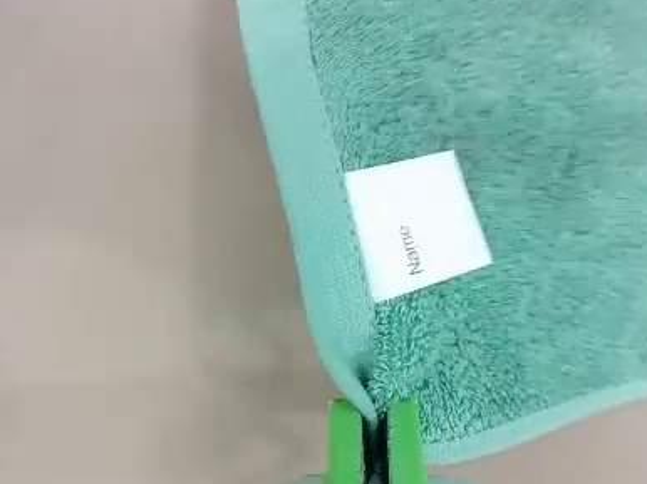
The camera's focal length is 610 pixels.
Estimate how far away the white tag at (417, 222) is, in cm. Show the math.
True size ≈ 3.8 cm
Endpoints: (403, 160), (432, 283)
Size in pixels = sqrt((432 - 403)^2 + (283 - 160)^2) = 126 px
Distance = focal length * true size / size in pixels = 610 * 3.8 / 126 = 18.4 cm
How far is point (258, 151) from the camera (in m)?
0.171
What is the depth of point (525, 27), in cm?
16.1
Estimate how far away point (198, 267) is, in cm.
18.4
